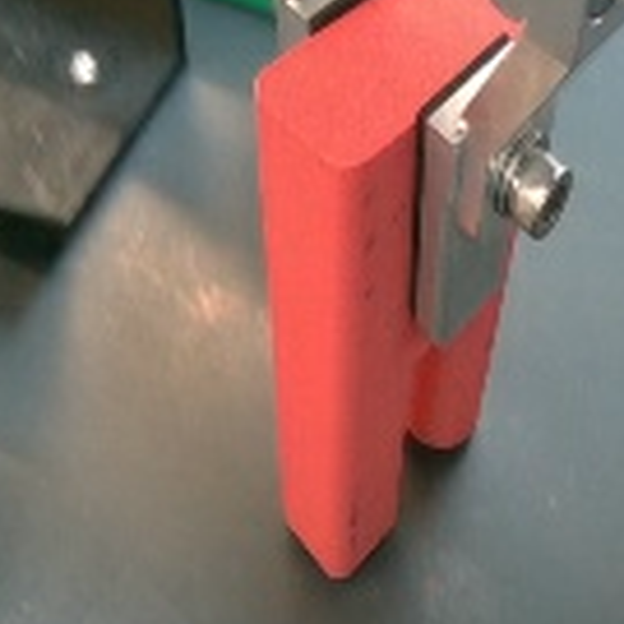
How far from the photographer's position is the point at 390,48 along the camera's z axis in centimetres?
13.3

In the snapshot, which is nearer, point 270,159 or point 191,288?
point 270,159

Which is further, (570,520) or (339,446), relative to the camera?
(570,520)

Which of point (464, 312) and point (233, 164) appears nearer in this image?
point (464, 312)

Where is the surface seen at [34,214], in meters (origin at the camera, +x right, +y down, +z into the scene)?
(-0.081, -0.021, 0.220)

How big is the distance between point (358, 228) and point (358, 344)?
2.3cm

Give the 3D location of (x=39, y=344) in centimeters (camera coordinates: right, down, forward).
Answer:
(-8.1, 0.8, 22.1)

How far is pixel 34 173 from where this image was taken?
244 mm

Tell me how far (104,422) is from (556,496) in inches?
5.12

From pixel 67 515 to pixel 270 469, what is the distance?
0.180 feet

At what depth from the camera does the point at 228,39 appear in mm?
292

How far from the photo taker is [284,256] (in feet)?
0.457

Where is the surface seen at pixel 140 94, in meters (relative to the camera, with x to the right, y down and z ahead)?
(-0.060, -0.057, 0.265)

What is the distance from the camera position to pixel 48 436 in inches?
8.11

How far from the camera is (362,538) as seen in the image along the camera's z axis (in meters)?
0.182

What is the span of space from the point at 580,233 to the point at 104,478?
167 millimetres

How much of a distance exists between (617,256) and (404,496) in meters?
0.106

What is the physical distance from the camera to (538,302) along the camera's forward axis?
23.3 centimetres

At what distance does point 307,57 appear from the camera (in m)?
0.132

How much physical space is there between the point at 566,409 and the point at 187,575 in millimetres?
117

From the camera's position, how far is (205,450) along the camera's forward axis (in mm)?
205

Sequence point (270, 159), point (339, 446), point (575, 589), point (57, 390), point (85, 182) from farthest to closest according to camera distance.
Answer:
1. point (85, 182)
2. point (57, 390)
3. point (575, 589)
4. point (339, 446)
5. point (270, 159)

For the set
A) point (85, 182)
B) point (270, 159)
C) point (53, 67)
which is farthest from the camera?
point (53, 67)
